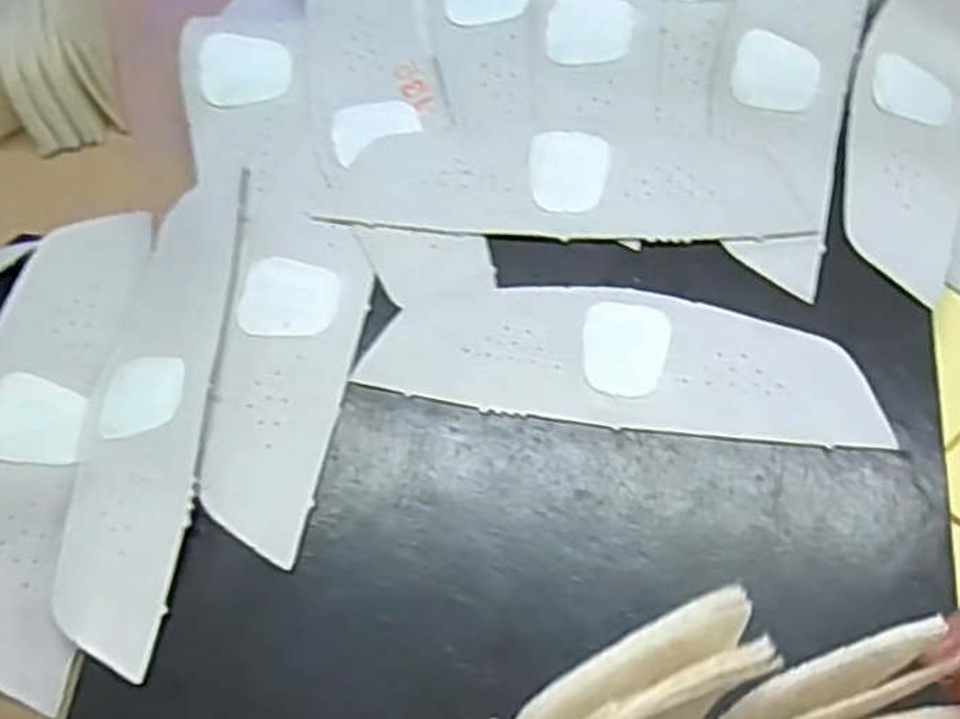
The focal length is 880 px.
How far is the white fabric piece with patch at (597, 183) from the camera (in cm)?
37.4
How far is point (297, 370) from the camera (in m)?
0.34
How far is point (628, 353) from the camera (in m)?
0.34
